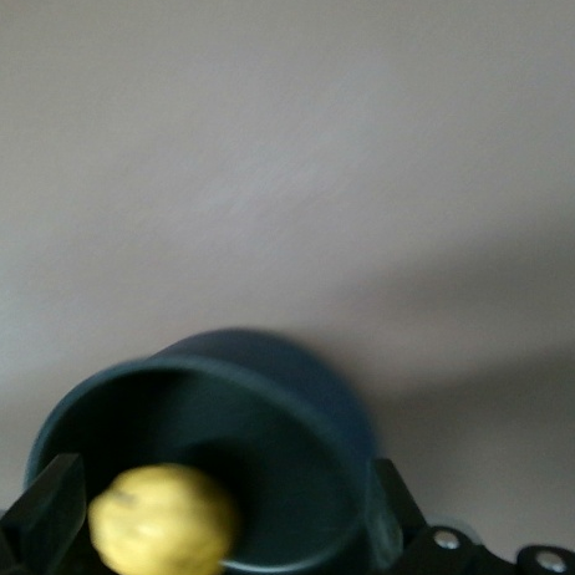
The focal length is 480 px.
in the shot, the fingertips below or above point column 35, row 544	Above.
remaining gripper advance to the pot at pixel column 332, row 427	1.8 in.
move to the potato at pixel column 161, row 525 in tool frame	1.3 in left, then 2.0 in down, then 1.8 in forward.
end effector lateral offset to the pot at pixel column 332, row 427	1.7 in right.
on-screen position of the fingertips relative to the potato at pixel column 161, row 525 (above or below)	Above.
